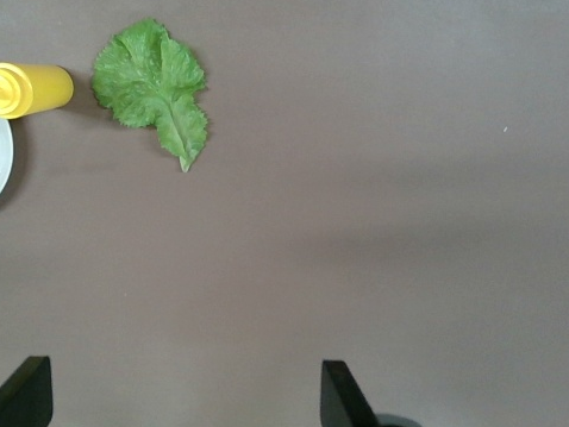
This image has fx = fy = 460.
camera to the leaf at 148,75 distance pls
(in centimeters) Maybe 51.4 cm.
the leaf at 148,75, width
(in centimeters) I'd say 14.2 cm.
